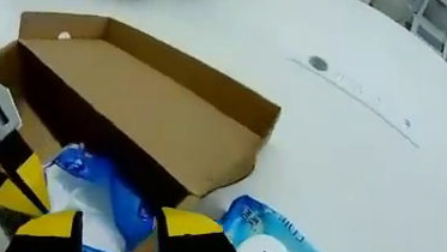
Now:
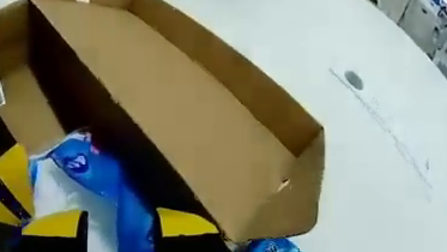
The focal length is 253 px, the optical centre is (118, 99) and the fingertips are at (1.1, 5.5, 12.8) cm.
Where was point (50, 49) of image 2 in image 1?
[41, 80]
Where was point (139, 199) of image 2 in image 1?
[128, 186]
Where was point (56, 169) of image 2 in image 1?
[60, 172]
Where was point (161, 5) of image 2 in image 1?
[131, 31]
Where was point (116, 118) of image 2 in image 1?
[104, 129]
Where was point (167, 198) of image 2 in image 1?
[153, 185]
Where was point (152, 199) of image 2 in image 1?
[140, 185]
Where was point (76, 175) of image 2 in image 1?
[77, 174]
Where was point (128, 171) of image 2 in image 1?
[118, 167]
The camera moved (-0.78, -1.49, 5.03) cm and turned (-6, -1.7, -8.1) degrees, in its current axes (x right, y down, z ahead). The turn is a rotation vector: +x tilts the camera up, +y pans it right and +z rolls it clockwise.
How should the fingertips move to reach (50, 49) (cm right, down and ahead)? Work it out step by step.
Match in image 1: (41, 80)
Lens distortion: small
Corrected for the turn = (41, 80) rotated by (6, 1.7, 8.1) degrees = (53, 43)
Disparity in y = 43 - 49 = -6 px, too small to triangulate
Estimated depth ≈ 23.9 cm
Right of the camera ≈ -6.7 cm
Down from the camera ≈ -4.9 cm
Offset = (right, down, depth) - fingertips = (-6.7, -4.9, 23.9) - (1.1, 5.5, 12.8) = (-7.8, -10.4, 11.1) cm
Between the fingers? no
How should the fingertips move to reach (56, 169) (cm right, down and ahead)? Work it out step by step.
Match in image 1: (60, 172)
Lens distortion: small
Corrected for the turn = (60, 172) rotated by (6, 1.7, 8.1) degrees = (61, 136)
Disparity in y = 136 - 169 = -33 px
Pixels from centre = 136 - 99 = 37 px
Depth = (focal length · move down - pixels from centre · move ahead) / disparity = (253 · (-1.49) - 37 · 5.03) / (-33) = (-376.97 - 186.11) / (-33) = -563.08 / (-33) = 17.1 cm
Right of the camera ≈ -4.4 cm
Down from the camera ≈ 5.0 cm
Offset = (right, down, depth) - fingertips = (-4.4, 5.0, 17.1) - (1.1, 5.5, 12.8) = (-5.5, -0.5, 4.3) cm
Between the fingers? no
